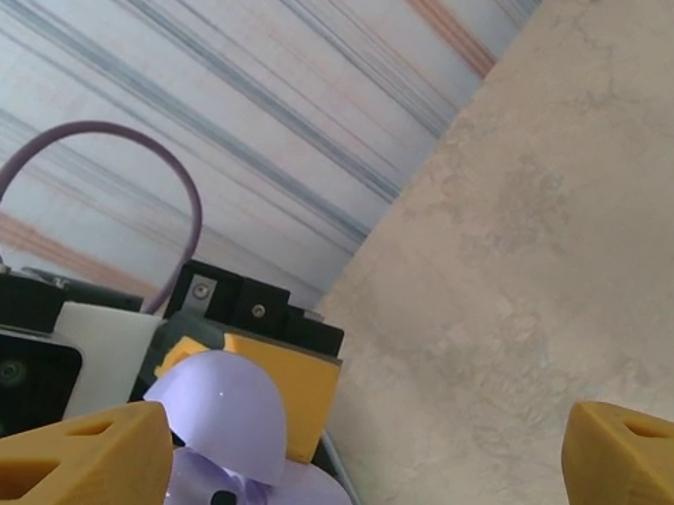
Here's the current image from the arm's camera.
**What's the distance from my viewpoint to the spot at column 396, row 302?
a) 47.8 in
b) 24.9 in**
b

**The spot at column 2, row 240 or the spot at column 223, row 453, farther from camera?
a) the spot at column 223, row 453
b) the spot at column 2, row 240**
b

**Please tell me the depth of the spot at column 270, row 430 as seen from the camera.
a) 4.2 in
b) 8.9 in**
a

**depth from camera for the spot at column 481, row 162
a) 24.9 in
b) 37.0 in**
a

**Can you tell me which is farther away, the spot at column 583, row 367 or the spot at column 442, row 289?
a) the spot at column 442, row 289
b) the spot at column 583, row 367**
a

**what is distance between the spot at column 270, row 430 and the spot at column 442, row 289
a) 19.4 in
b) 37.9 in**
a

